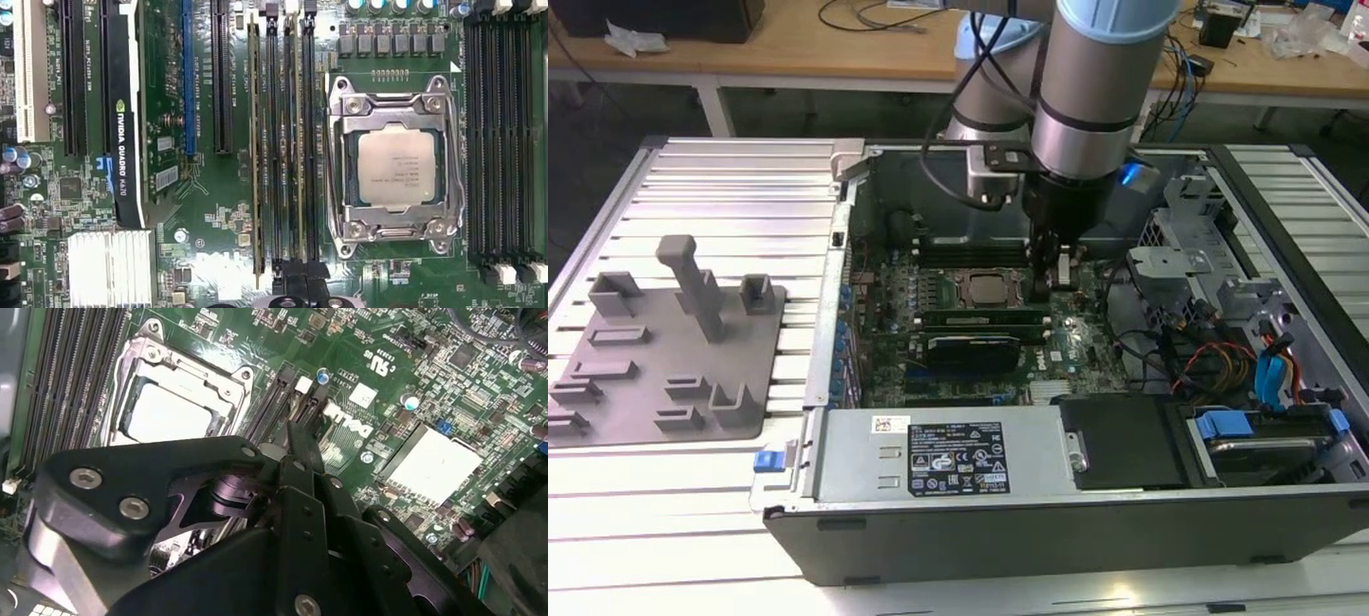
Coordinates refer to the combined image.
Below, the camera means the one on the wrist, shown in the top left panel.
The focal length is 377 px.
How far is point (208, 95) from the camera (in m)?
0.21
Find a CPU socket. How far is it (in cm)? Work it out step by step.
Pixel: (396, 169)
Opposite edges: (395, 94), (395, 240)
Size in the image = 240 − 94 = 146 px
True size ≈ 8.2 cm
Depth = focal length × true size / size in the image = 377 × 8.2 / 146 = 21.2 cm
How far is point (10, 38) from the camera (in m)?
0.20
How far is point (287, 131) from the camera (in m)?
0.21
